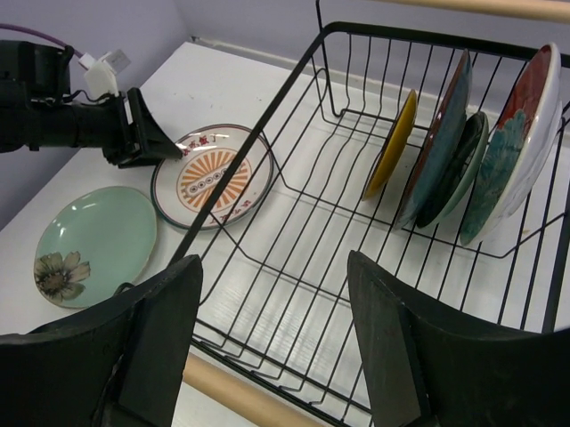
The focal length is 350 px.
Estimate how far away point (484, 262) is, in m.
0.424
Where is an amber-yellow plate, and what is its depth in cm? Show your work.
Pixel: (392, 147)
Opposite edges: (370, 199), (417, 96)
Size in the image = √((417 − 370)² + (199 − 96)²) = 113 px
True size ≈ 13.0 cm
Depth = focal length × true size ÷ size in the image = 350 × 13.0 ÷ 113 = 40.3 cm
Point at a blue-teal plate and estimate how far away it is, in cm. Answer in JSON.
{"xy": [441, 133], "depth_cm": 30.7}
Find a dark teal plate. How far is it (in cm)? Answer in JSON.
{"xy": [459, 170], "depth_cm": 36.2}
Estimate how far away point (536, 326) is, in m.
0.381
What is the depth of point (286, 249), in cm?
47.7
